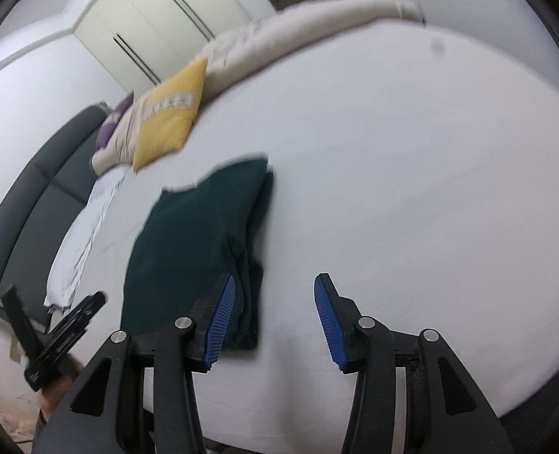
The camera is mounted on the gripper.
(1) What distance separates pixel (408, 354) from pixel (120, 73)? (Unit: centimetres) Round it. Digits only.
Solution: 301
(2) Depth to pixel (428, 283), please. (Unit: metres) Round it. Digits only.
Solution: 0.16
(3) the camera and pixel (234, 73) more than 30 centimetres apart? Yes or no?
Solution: Yes
